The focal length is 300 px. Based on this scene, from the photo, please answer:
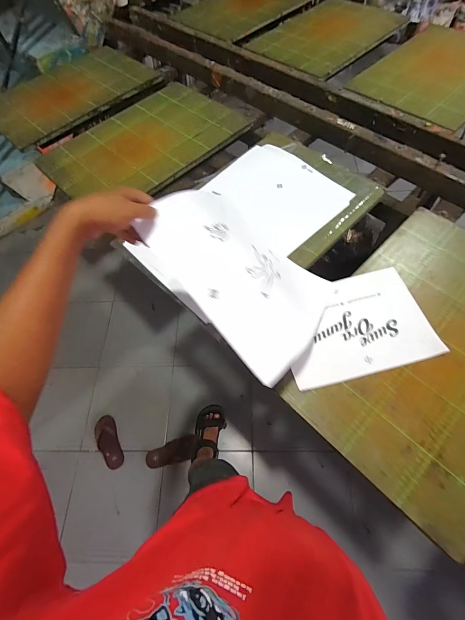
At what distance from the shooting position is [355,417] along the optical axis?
53.0cm

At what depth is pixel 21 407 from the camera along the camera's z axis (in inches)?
12.99

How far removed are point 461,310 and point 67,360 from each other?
1546 millimetres

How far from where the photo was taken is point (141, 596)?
0.711 feet

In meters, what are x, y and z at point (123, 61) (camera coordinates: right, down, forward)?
(-0.434, -0.991, 1.193)

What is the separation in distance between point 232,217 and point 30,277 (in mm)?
358

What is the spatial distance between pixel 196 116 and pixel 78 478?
1504 mm

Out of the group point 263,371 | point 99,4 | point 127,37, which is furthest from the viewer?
point 99,4

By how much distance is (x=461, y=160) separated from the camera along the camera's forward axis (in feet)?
2.577

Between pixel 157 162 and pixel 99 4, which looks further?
pixel 99 4

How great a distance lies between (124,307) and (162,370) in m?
0.428

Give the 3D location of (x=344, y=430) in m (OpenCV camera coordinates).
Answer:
(0.195, 0.210, 0.521)

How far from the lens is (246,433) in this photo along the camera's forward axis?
1.387 m

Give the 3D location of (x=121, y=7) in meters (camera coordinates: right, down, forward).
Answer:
(-0.680, -1.854, 1.836)

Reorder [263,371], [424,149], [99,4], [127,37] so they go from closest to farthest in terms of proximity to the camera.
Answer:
[263,371] < [424,149] < [127,37] < [99,4]

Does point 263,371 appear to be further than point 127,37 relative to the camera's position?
No

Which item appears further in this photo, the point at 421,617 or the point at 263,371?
the point at 421,617

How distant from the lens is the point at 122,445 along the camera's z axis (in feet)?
4.516

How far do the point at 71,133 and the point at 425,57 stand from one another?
1.231 m

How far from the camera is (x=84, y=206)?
0.361m

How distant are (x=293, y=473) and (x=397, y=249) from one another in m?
1.041

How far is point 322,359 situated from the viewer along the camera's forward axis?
1.899 ft

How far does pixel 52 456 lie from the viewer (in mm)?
1312
